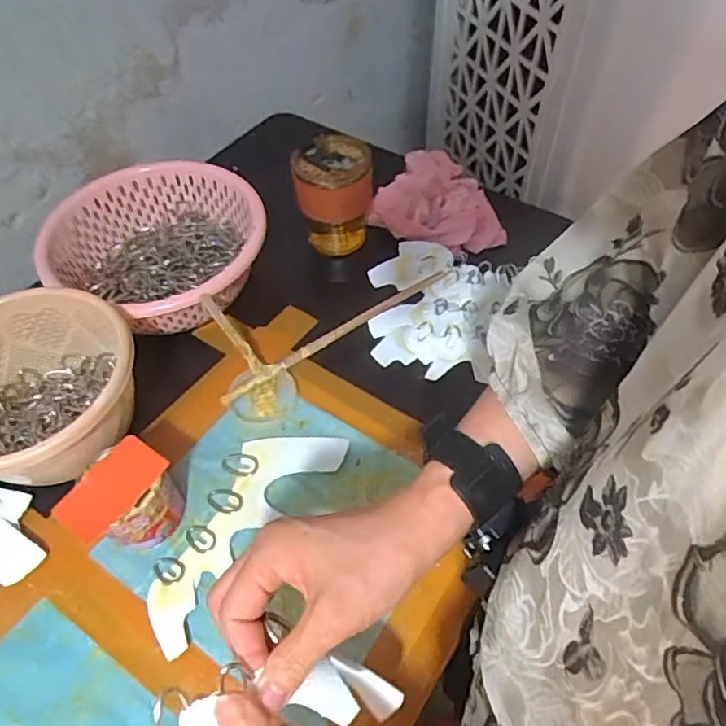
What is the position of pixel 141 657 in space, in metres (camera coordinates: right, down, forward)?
(-0.167, 0.221, 0.431)

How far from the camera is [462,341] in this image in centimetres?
58.1

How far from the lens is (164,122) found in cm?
68.4

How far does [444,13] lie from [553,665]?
0.994 meters

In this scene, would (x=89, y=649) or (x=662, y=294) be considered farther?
(x=89, y=649)

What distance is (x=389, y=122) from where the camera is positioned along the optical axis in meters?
1.080

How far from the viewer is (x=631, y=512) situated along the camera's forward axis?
0.665 feet

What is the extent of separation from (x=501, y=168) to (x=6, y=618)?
84.9 cm

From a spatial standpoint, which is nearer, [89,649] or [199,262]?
[89,649]

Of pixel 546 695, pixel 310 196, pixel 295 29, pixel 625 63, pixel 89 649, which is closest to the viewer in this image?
pixel 546 695

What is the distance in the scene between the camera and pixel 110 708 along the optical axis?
16.12 inches

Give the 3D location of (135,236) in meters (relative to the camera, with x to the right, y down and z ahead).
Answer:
(-0.265, -0.147, 0.667)

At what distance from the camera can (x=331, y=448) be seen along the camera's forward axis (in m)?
0.525

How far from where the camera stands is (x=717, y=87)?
63.6cm

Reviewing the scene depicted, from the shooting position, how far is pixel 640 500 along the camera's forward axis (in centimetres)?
19.9

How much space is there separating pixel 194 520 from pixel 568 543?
34.8 cm

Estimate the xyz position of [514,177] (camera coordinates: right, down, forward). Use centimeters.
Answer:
(23.6, -28.9, 88.9)

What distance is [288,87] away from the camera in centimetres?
86.6

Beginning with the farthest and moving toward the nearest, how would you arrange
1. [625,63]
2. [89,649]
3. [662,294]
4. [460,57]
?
1. [460,57]
2. [625,63]
3. [89,649]
4. [662,294]

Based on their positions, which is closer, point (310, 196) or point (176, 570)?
point (176, 570)

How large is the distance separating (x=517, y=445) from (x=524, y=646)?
10.1 cm

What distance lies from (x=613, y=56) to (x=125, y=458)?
678 millimetres

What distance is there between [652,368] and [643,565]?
0.297 feet
